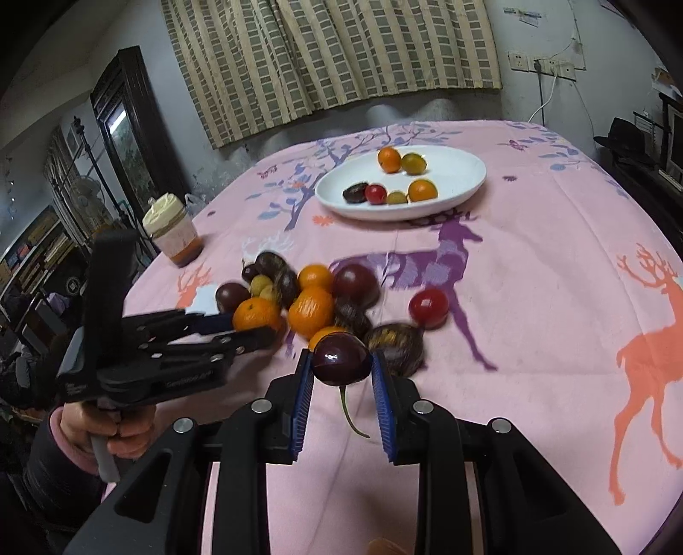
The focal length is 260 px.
Does the jar fall at a range of less than 30 in from the camera? Answer yes or no.
yes
desk visible? Answer yes or no.
yes
Which is the far one, point (342, 203) or point (371, 242)?
point (342, 203)
